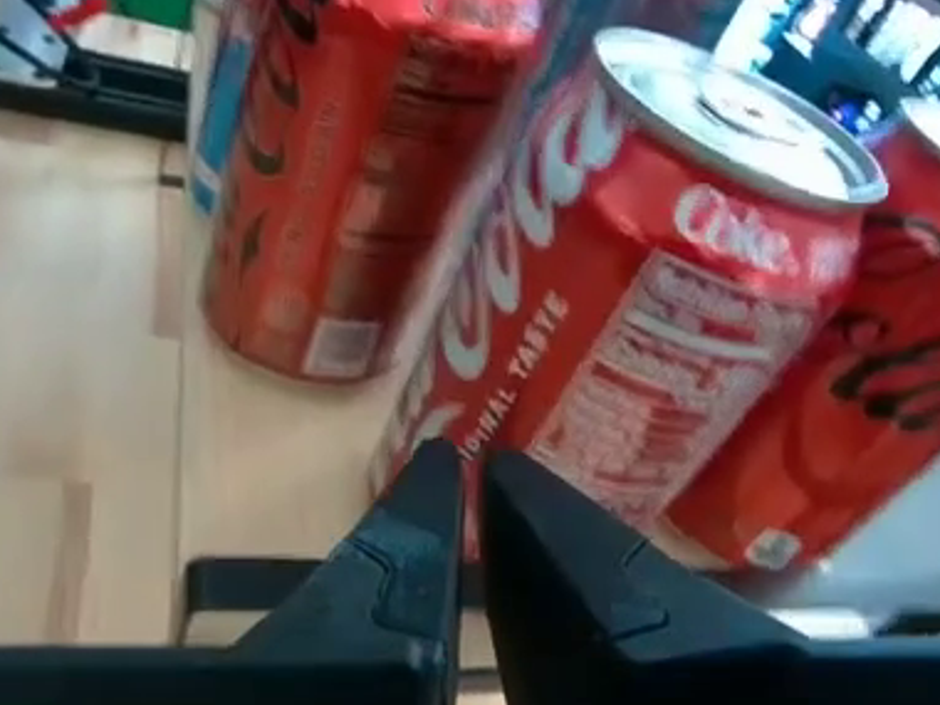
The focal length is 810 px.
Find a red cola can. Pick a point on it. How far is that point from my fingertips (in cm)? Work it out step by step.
Where the fingertips would meet: at (485, 477), depth ≈ 10.9 cm
Red cola can: at (399, 21), depth ≈ 15.8 cm
Ahead = object depth − fingertip depth = 15.8 − 10.9 = 4.9 cm
Right of the fingertips ≈ -1.2 cm
Down from the fingertips ≈ -8.1 cm
Distance = √(ahead² + right² + down²) = √(4.9² + (-1.2)² + (-8.1)²) = 9.5 cm
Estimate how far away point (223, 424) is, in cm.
21.1
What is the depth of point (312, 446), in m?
0.214
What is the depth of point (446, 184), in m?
0.188
